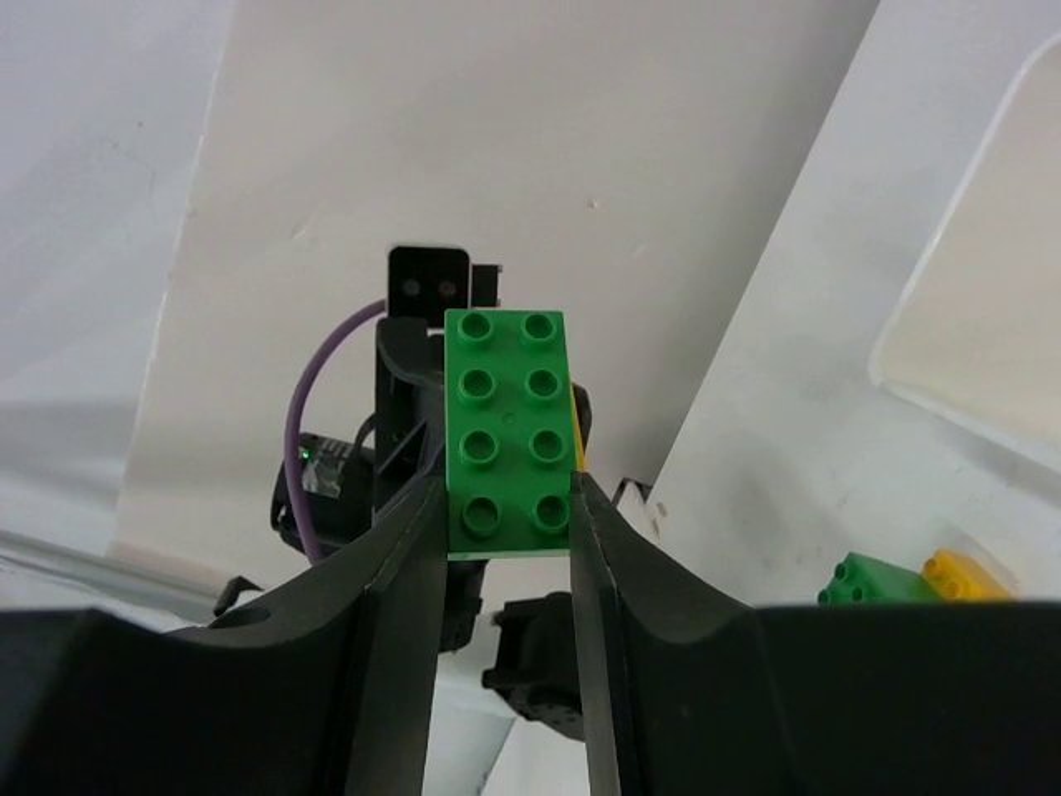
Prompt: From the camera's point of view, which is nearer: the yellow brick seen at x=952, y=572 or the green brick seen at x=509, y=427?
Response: green brick

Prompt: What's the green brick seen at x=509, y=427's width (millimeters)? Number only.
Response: 29

